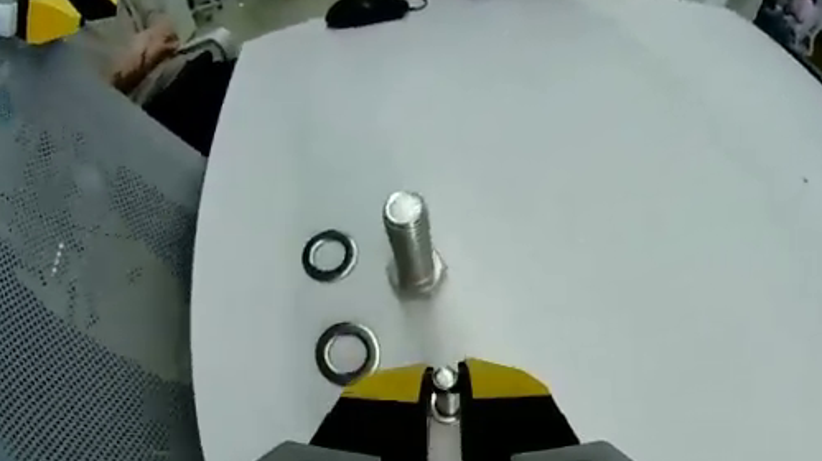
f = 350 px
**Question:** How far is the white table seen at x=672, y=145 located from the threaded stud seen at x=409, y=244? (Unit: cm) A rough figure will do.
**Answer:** That's roughly 26 cm.

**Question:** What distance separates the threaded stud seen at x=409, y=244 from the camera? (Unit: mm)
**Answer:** I'd estimate 155 mm.

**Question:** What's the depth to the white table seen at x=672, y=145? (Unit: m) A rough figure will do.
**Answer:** That's 0.26 m.

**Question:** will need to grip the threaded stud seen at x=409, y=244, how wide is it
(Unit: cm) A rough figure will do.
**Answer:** About 2 cm.

